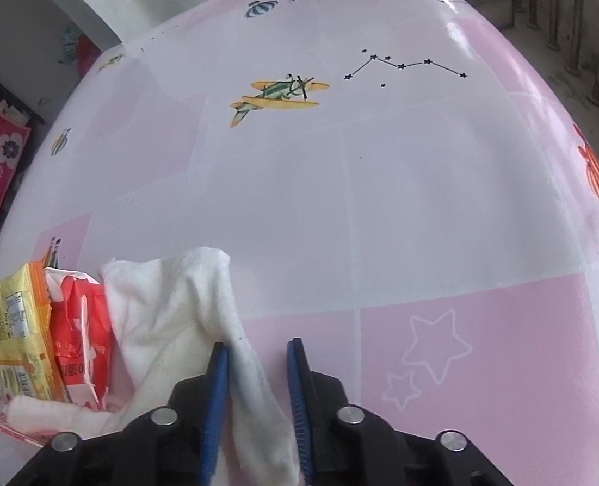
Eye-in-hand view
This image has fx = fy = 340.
Q1. Which is the more distant of the spot at 43,160 and the spot at 87,192? Format: JSON
A1. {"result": "spot at 43,160"}

Q2. Let me know the depth of the spot at 495,413. Answer in mm. Format: JSON
A2. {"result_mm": 82}

Q3. How far away does the spot at 92,256 sit from the point where this was shot (mm)? Format: JSON
A3. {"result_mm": 205}

